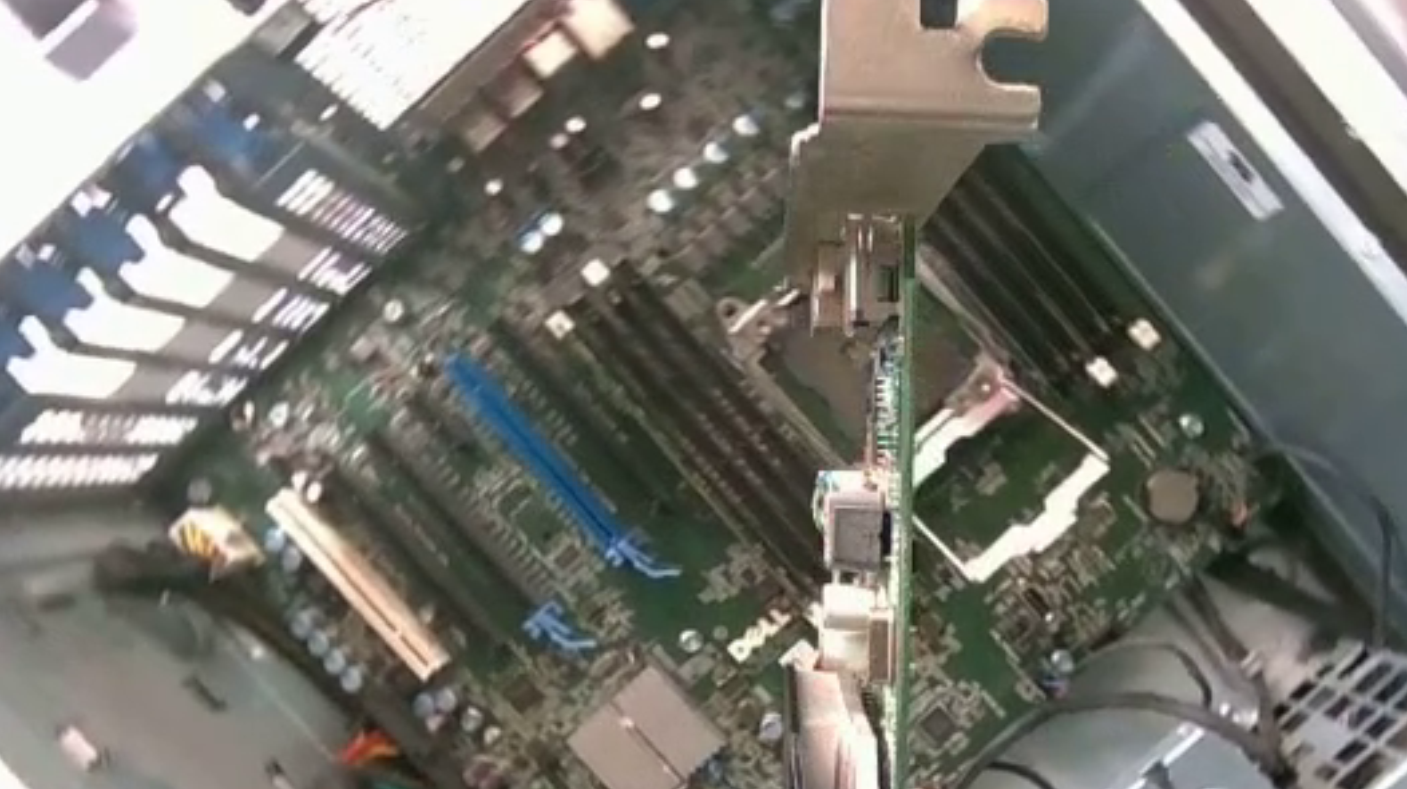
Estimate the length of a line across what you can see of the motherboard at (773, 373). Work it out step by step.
True size ≈ 31.3 cm
Endpoints: (400, 710), (1020, 152)
Size in pixels = √((1020 − 400)² + (710 − 152)²) = 834 px
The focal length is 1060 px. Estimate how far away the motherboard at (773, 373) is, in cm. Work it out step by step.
Distance = focal length × true size / size in pixels = 1060 × 31.3 / 834 = 39.8 cm
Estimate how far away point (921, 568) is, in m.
0.40
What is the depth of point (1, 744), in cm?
25.8
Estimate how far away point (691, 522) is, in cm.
39.6
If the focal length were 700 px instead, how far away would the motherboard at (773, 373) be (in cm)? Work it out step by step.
Distance = focal length × true size / size in pixels = 700 × 31.3 / 834 = 26.3 cm
